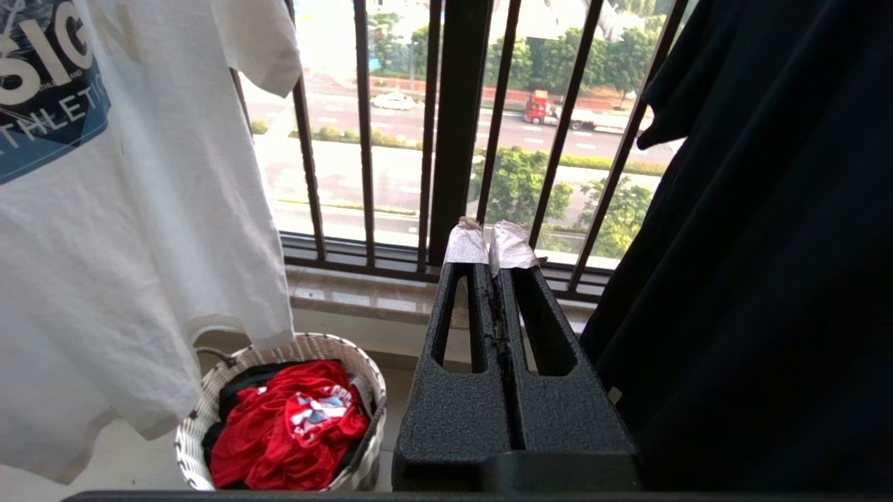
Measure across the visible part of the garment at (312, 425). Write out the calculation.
True size ≈ 25.6 cm
Opposite edges: (225, 425), (367, 425)
Size in the image = 367 - 225 = 142 px
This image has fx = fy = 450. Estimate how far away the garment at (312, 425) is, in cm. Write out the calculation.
Distance = focal length * true size / size in the image = 450 * 25.6 / 142 = 81.1 cm
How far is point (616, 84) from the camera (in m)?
0.769
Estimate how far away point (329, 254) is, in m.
1.219
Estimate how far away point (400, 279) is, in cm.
120.8
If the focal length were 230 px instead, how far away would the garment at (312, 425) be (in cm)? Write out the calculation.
Distance = focal length * true size / size in the image = 230 * 25.6 / 142 = 41.5 cm
